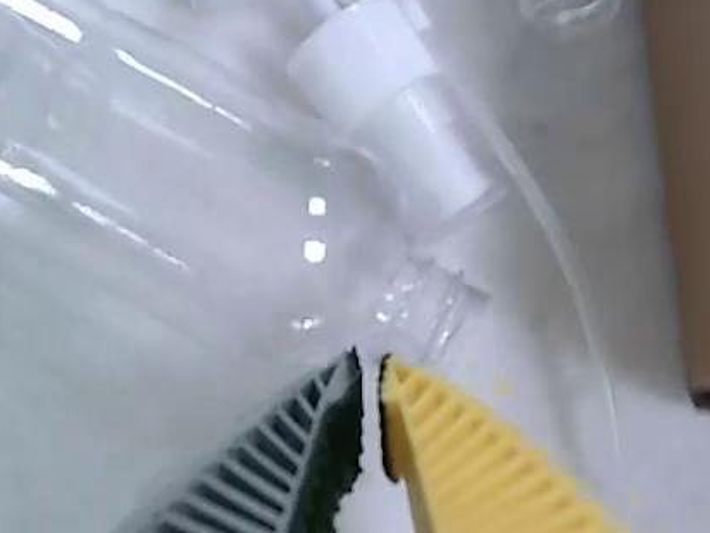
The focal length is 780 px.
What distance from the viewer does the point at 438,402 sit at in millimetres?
119

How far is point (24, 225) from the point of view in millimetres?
160

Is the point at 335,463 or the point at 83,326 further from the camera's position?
the point at 83,326

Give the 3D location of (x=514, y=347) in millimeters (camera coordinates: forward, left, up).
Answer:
(150, -31, -16)

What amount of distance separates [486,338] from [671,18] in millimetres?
72

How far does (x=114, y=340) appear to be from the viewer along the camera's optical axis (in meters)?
0.155

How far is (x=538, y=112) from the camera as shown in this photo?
157mm

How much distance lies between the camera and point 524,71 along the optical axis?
0.159 metres

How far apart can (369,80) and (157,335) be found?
6.4 centimetres

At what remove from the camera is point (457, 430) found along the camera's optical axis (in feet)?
0.367

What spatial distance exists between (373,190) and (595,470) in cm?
6.8

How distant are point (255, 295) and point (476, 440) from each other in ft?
0.196

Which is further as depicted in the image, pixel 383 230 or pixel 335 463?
pixel 383 230

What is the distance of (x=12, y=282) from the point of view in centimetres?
15.9

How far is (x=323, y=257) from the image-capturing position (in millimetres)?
154

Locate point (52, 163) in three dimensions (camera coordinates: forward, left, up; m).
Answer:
(0.161, 0.061, 0.021)

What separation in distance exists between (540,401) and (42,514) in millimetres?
95

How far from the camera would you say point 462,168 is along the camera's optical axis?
14.5 cm

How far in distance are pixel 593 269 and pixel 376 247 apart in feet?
0.142

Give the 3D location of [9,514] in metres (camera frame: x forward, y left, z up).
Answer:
(0.152, 0.064, -0.046)
